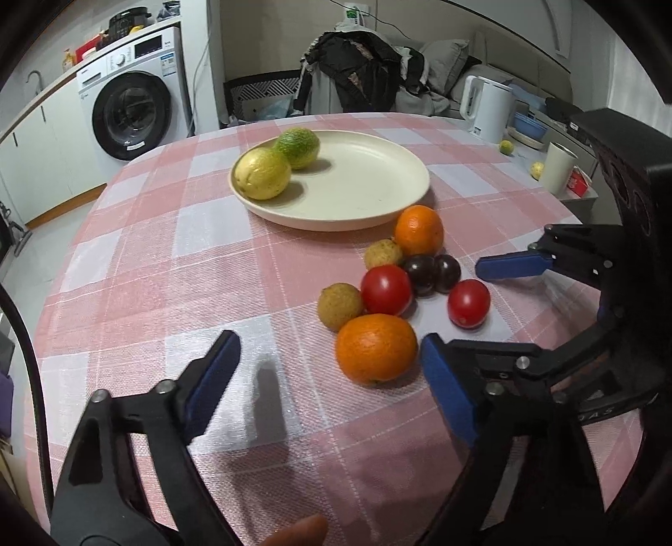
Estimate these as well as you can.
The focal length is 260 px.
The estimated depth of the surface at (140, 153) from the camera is 127.7 cm.
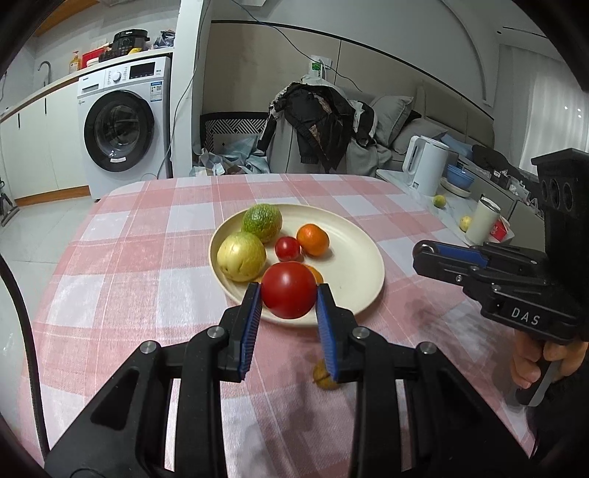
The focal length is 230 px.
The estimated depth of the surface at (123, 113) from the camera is 120.9 cm.
